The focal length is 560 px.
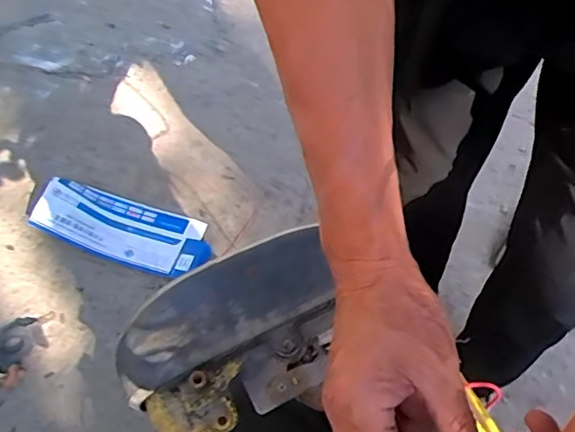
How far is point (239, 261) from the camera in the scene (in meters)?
0.533

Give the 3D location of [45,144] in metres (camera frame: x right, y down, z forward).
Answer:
(-0.545, -0.162, 1.254)

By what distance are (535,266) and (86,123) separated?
103.7cm

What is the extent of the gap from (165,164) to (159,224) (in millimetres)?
166

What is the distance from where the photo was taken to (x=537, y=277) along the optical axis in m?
0.634

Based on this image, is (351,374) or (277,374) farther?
(277,374)

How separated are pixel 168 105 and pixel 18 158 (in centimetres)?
35.4

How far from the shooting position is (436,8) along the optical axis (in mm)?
460

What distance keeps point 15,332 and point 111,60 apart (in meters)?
0.717

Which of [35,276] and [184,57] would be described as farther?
[184,57]

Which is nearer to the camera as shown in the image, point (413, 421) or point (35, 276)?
point (413, 421)

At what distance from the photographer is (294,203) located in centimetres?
123.4

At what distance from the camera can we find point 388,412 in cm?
29.2

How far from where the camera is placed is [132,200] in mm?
1190

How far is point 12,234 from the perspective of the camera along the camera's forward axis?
45.01 inches

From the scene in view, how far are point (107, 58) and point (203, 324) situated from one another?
1.092 m

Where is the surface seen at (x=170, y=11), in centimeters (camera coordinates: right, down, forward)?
(-32.5, -56.6, 154.0)

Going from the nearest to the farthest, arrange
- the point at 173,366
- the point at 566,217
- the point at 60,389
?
the point at 173,366
the point at 566,217
the point at 60,389

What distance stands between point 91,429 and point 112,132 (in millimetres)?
651

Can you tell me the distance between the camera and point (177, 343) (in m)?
0.486

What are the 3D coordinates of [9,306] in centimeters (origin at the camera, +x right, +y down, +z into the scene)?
(-53.0, 17.2, 105.8)

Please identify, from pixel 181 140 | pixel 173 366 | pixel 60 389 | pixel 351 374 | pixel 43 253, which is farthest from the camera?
pixel 181 140

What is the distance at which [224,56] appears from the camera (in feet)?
4.685
